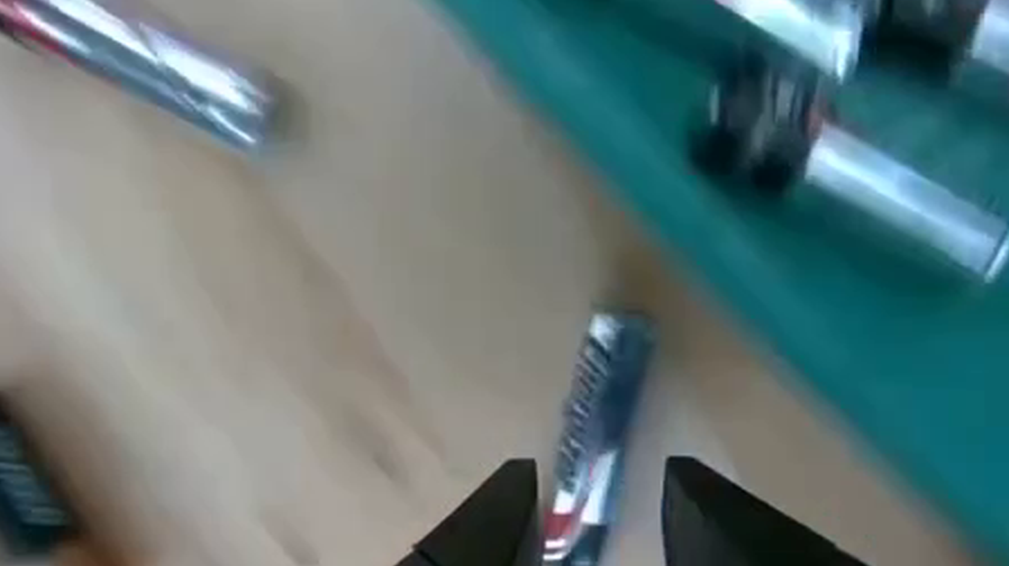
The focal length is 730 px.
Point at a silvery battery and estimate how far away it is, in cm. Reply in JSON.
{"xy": [598, 409], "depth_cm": 12.9}
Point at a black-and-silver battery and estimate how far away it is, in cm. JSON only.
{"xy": [50, 12], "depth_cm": 11.8}
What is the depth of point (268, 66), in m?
0.123
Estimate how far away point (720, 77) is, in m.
0.105
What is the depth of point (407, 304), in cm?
13.2
